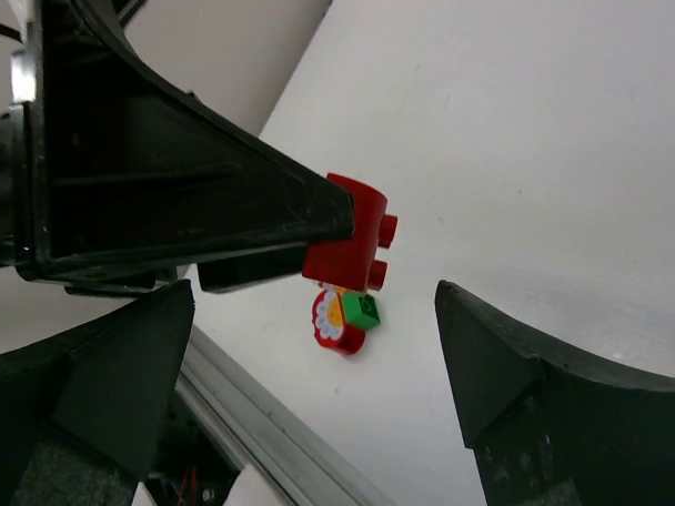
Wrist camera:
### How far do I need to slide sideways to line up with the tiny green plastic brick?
0.033m to the right

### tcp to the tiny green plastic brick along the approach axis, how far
0.127m

